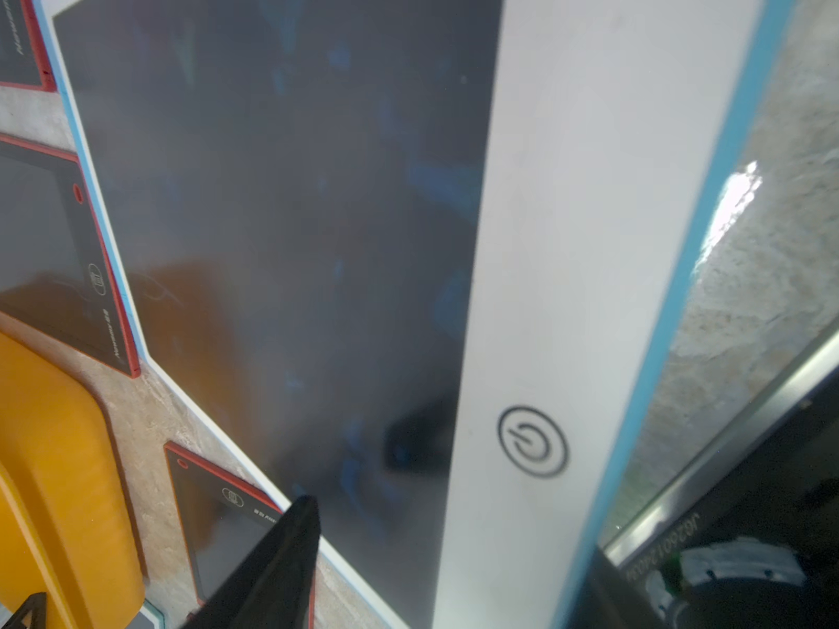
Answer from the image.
To grab the yellow storage box at (41, 533), do I steer left or right? Tell me briefly. -> Measured against the claw, the yellow storage box at (41, 533) lies left.
What distance is the yellow storage box at (41, 533) from the camera at? A rough figure will do. Tell me briefly. -> From the lens, the yellow storage box at (41, 533) is about 0.29 m away.
